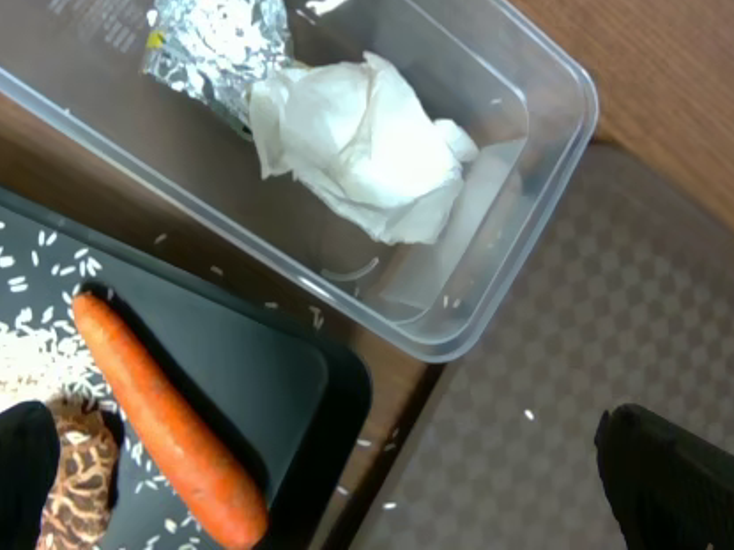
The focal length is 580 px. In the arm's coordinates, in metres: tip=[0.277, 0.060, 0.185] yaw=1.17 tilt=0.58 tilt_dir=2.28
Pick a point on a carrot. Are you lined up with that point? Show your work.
Carrot: pixel (216, 488)
Spot straight below the gripper: (218, 320)
Offset right in the picture ~ -0.001 m
Offset up in the picture ~ -0.072 m
Picture right, in the arm's axes = (cos(yaw), sin(yaw)) = (cos(1.17), sin(1.17)) = (0.390, 0.921)
Picture up, in the arm's axes = (-sin(yaw), cos(yaw)) = (-0.921, 0.390)
Move = offset right * picture right + offset up * picture up = -0.001 * (0.390, 0.921) + (-0.072) * (-0.921, 0.390) = (0.066, -0.029) m
Goal = tip + move = (0.277, 0.060) + (0.066, -0.029) = (0.343, 0.031) m
Distance to move = sqrt(0.066**2 + (-0.029)**2) = 0.072 m
Lined up (within 0.02 m)? 0.072 >= 0.02, so no
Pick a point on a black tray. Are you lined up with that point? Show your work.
Black tray: pixel (248, 361)
Spot straight below the gripper: (218, 320)
Offset right in the picture ~ 0.015 m
Offset up in the picture ~ -0.021 m
Picture right, in the arm's axes = (cos(yaw), sin(yaw)) = (cos(1.17), sin(1.17)) = (0.390, 0.921)
Picture up, in the arm's axes = (-sin(yaw), cos(yaw)) = (-0.921, 0.390)
Move = offset right * picture right + offset up * picture up = 0.015 * (0.390, 0.921) + (-0.021) * (-0.921, 0.390) = (0.025, 0.006) m
Goal = tip + move = (0.277, 0.060) + (0.025, 0.006) = (0.302, 0.066) m
Distance to move = sqrt(0.025**2 + 0.006**2) = 0.026 m
Lined up (within 0.02 m)? 0.026 >= 0.02, so no
